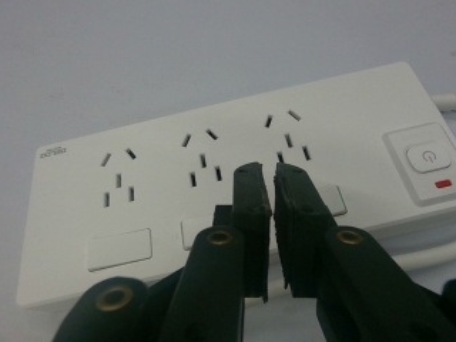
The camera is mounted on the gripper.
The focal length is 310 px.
Which of the two gets the larger horizontal pixel coordinate, the power button at pixel (428, 157) or the power strip at pixel (133, 181)?
1. the power button
2. the power strip
1
If the power strip at pixel (133, 181) and the power button at pixel (428, 157) are sorted by x with reverse=False, which ends up last, the power button at pixel (428, 157) or the power strip at pixel (133, 181)?
1. the power button
2. the power strip
1
